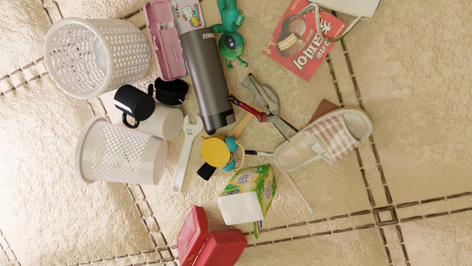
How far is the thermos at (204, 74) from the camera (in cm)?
83.7
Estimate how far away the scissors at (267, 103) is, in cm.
83.6
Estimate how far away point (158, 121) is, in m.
0.89
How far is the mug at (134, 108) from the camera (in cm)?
87.5
